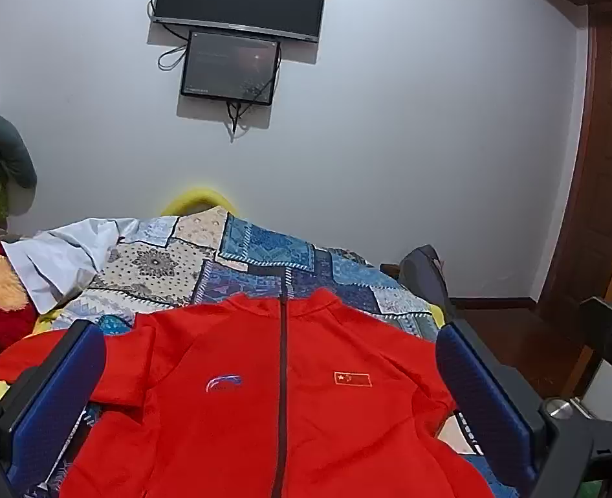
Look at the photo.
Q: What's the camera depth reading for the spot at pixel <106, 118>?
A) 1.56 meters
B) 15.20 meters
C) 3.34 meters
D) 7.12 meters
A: A
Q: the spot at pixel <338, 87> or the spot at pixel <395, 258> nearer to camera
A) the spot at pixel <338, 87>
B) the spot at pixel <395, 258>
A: A
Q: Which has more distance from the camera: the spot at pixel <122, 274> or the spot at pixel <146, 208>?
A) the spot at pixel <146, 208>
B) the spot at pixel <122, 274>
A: A
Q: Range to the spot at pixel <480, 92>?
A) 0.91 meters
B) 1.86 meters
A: B
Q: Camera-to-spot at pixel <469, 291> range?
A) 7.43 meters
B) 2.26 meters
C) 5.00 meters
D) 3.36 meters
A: B
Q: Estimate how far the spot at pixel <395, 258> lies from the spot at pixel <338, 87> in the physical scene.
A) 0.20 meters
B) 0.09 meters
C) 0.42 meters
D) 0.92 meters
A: D
